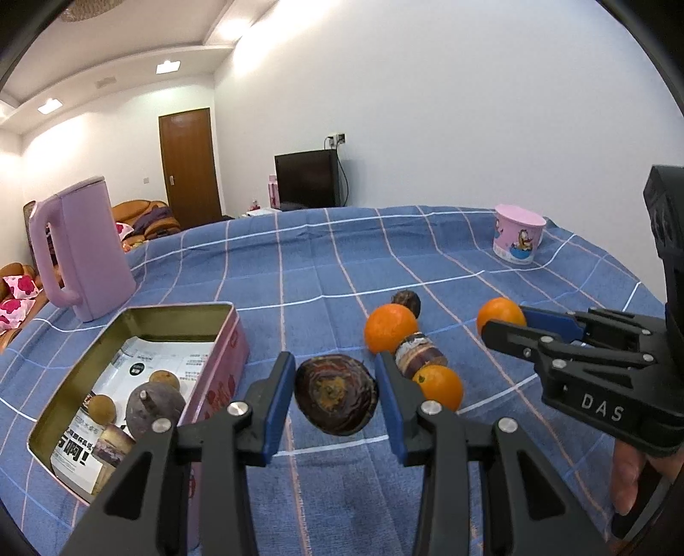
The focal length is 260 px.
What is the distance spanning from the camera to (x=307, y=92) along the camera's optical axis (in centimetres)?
160.1

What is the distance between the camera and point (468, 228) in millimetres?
447

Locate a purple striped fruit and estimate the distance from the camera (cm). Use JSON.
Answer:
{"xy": [417, 353], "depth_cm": 18.0}

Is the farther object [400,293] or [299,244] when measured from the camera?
[299,244]

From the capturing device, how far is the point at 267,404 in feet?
0.264

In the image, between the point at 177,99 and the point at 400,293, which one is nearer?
the point at 400,293

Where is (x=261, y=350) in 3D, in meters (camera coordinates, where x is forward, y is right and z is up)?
(0.233, -0.068, -0.054)

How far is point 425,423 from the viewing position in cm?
7.1

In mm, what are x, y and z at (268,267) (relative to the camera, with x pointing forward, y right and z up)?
(390, -101, 38)

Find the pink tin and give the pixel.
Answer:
[222, 317]

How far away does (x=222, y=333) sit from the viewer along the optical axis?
184 millimetres

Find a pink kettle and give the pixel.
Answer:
(79, 252)

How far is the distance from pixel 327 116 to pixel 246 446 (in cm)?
198.1

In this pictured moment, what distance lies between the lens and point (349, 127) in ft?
4.793

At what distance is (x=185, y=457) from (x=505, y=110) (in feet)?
4.226

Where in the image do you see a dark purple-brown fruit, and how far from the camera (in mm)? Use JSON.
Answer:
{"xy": [337, 396], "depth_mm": 103}

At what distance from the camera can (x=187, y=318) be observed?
0.750ft

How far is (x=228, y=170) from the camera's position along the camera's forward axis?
3.449 meters

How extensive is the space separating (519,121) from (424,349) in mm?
1128

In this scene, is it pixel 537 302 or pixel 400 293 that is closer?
pixel 400 293

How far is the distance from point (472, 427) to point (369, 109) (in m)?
1.666
